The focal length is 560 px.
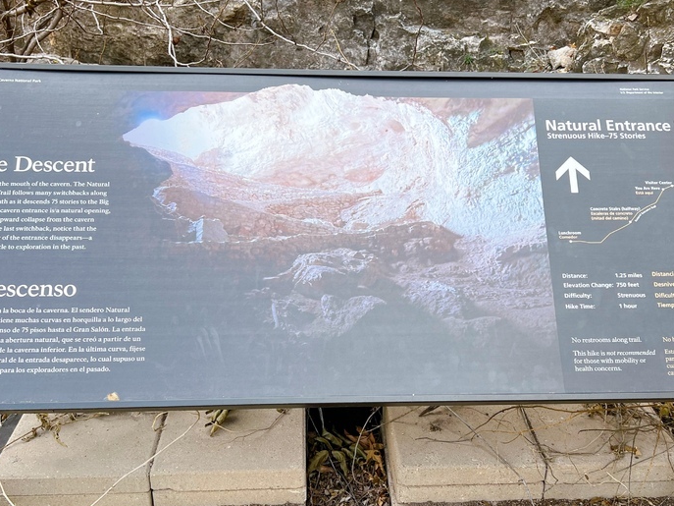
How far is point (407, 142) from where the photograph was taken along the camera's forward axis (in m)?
2.06

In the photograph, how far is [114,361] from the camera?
5.70ft

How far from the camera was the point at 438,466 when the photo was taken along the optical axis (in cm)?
218

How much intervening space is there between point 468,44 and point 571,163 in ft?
9.85

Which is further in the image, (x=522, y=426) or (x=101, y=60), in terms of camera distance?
(x=101, y=60)

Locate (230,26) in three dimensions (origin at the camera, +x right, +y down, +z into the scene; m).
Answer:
(-0.82, -1.73, 4.50)

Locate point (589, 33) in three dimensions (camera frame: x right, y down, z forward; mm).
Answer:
(2043, -1757, 4668)

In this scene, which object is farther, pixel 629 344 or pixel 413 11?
pixel 413 11

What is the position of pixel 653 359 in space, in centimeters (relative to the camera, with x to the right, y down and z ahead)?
(103, 35, 180)

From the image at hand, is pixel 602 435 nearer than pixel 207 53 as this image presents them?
Yes

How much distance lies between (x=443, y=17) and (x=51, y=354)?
13.4ft

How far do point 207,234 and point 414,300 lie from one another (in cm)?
72

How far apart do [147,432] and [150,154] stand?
1.19m

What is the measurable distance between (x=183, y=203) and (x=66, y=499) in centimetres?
130

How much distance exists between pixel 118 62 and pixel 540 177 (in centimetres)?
387

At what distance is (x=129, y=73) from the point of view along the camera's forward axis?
2.09 meters

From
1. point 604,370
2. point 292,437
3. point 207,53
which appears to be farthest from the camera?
point 207,53

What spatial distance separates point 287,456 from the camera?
7.30 ft

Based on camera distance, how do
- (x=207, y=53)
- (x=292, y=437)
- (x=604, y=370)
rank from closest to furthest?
(x=604, y=370) < (x=292, y=437) < (x=207, y=53)

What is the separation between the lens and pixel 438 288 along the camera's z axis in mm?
1878

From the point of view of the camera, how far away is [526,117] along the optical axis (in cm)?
210

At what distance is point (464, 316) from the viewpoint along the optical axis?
1.85 metres

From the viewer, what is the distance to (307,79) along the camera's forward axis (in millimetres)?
2093
